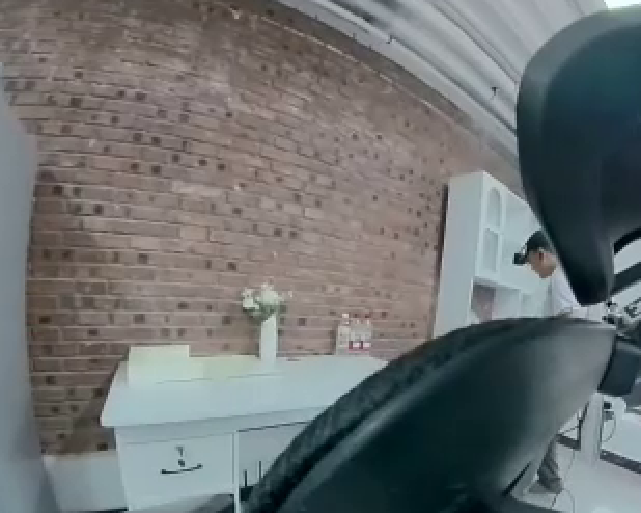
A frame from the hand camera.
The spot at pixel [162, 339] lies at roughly 1.23 m from the camera.
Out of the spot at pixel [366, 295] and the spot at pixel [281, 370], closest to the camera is the spot at pixel [281, 370].
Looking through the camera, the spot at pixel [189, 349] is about 1.28 m away.
